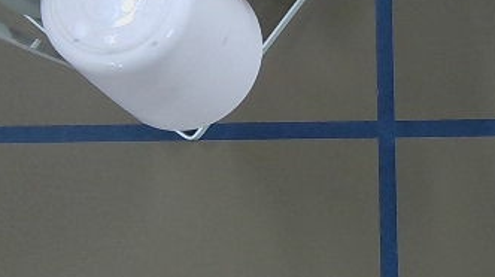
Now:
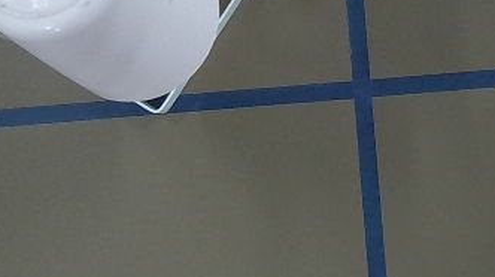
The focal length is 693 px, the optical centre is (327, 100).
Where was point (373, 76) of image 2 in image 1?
[397, 118]
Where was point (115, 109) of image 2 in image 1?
[150, 133]
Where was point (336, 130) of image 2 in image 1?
[358, 167]
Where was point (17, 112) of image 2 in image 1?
[55, 130]
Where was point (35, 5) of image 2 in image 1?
[106, 42]
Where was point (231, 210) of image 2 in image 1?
[254, 237]
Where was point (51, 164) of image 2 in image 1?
[84, 182]
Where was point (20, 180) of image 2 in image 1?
[53, 195]
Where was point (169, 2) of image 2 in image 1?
[222, 43]
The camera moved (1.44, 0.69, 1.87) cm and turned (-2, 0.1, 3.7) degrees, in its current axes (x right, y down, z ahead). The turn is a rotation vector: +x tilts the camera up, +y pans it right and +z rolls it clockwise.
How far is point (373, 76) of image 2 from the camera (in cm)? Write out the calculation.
Same point in image 1: (397, 118)
Lens distortion: small
With the camera's turn undone = (397, 118) rotated by (2, -0.1, -3.7) degrees = (396, 89)
Shift in x = 396 - 373 = 23 px
Pixels from centre = 396 - 327 = 69 px
Depth = (focal length * move right - pixels from centre * move ahead) / shift = (693 * 1.44 - 69 * 1.87) / 23 = (997.92 - 129.03) / 23 = 868.89 / 23 = 37.8 cm
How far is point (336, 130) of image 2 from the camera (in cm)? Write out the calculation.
Same point in image 1: (358, 167)
Lens distortion: small
With the camera's turn undone = (358, 167) rotated by (2, -0.1, -3.7) degrees = (360, 141)
Shift in x = 360 - 336 = 24 px
Pixels from centre = 360 - 327 = 33 px
Depth = (focal length * move right - pixels from centre * move ahead) / shift = (693 * 1.44 - 33 * 1.87) / 24 = (997.92 - 61.71) / 24 = 936.21 / 24 = 39.0 cm
